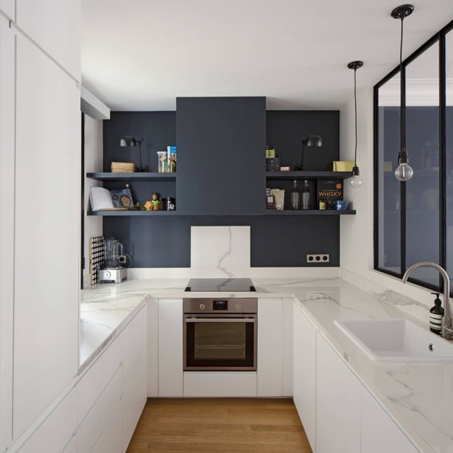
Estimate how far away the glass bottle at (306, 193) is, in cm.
335.2
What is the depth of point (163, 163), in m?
3.232
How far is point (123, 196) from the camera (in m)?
3.412
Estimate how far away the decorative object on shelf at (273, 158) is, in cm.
327.0
